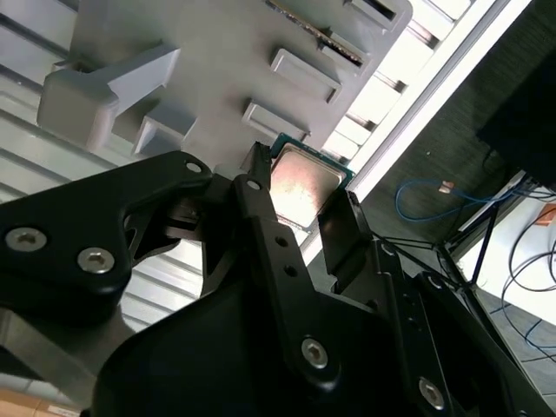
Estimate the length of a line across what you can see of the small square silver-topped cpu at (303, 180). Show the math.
Real size ≈ 3.1 cm
Edge pixels: (282, 216), (317, 157)
Size in pixels = √((317 − 282)² + (216 − 157)²) = 69 px
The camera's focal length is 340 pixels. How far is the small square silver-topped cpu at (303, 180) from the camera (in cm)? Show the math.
Depth = focal length × real size ÷ size in pixels = 340 × 3.1 ÷ 69 = 15.3 cm
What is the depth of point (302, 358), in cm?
6.1
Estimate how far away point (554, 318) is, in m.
1.493
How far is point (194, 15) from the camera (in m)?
0.256
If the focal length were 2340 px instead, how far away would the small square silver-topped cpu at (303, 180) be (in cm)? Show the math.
Depth = focal length × real size ÷ size in pixels = 2340 × 3.1 ÷ 69 = 105.1 cm
